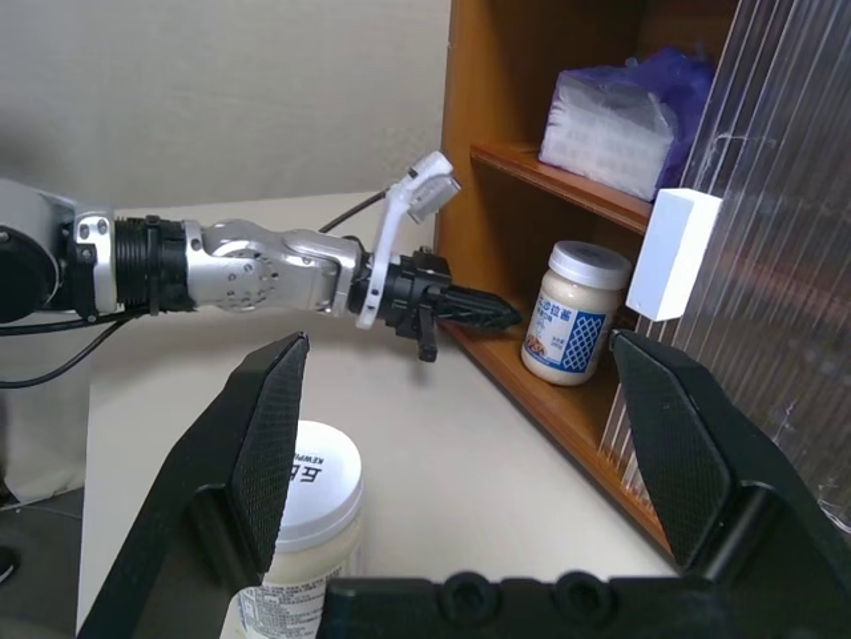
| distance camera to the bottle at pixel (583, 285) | 0.339 meters |
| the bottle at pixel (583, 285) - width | 0.051 meters |
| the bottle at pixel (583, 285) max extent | 0.100 meters |
